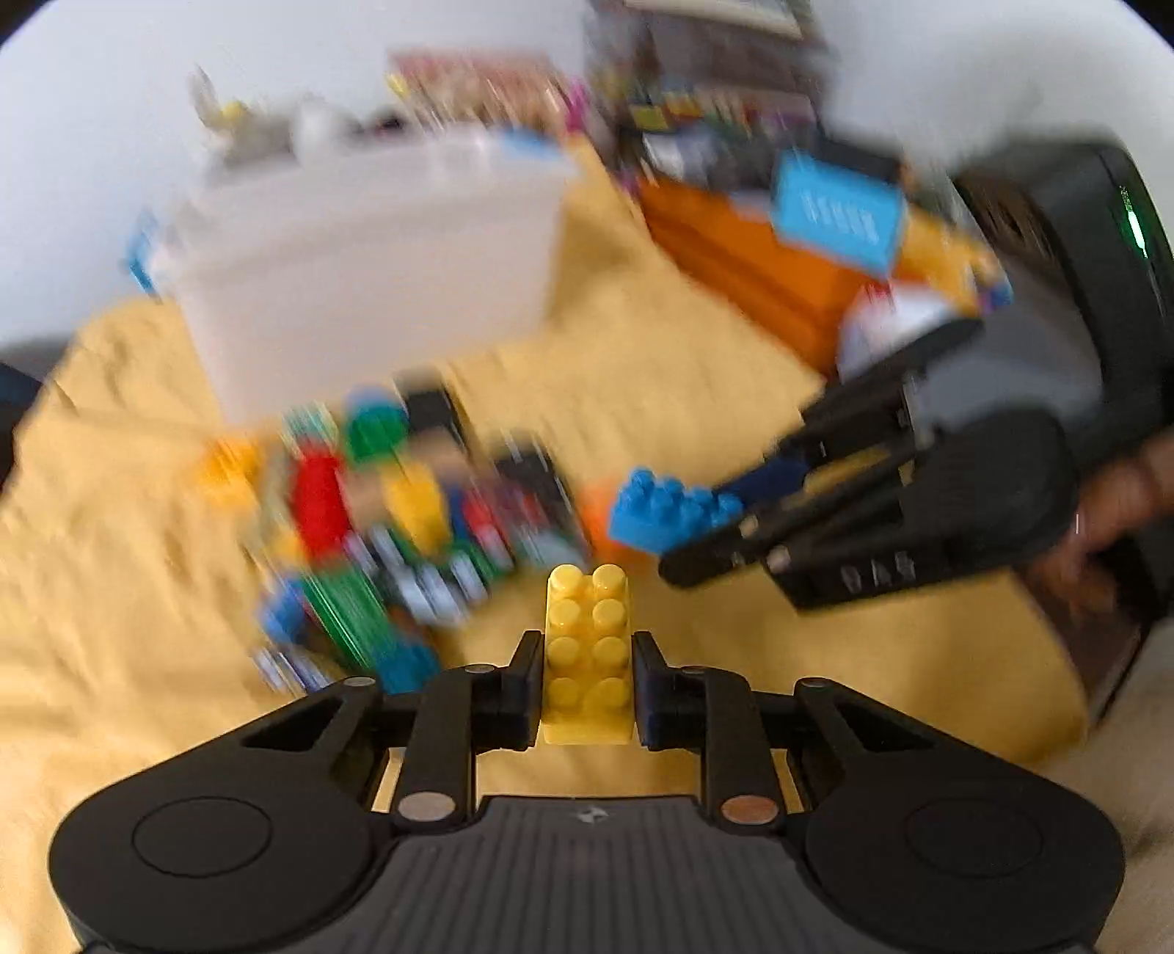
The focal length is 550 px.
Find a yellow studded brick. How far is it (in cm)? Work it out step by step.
Position in the image: (588, 639)
Edge pixels: (587, 572), (587, 743)
Span in the image = 743 − 572 = 171 px
Actual span ≈ 4.4 cm
Distance = focal length × actual span ÷ span in the image = 550 × 4.4 ÷ 171 = 14.2 cm
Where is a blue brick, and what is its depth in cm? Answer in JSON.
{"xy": [654, 507], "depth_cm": 19.9}
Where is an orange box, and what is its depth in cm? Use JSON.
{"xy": [749, 272], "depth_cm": 42.2}
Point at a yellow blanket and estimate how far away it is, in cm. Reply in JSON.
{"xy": [661, 368], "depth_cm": 35.9}
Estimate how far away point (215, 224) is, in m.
0.290
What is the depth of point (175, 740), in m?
0.157
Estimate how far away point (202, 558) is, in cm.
22.4
